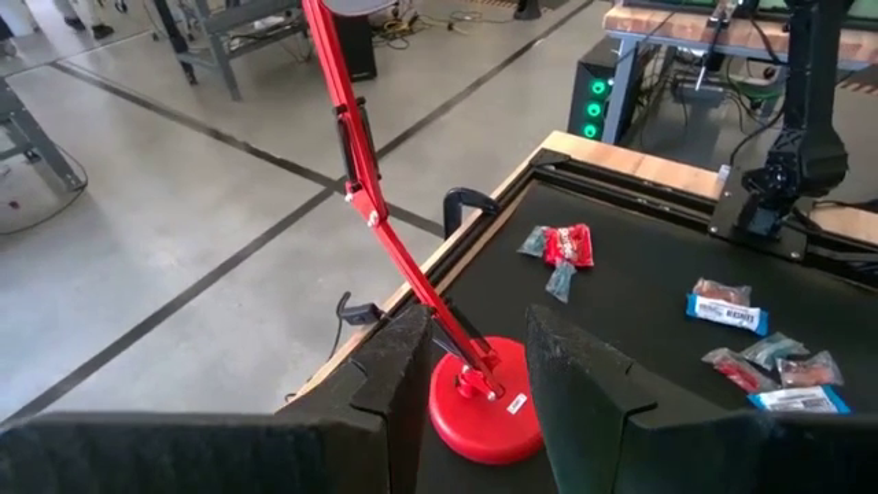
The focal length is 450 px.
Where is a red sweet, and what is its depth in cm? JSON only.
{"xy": [568, 240], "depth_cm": 68.4}
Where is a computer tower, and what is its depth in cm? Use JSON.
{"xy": [351, 26], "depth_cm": 315.8}
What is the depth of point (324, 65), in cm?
36.7
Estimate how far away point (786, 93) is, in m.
0.579
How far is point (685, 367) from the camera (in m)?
0.536
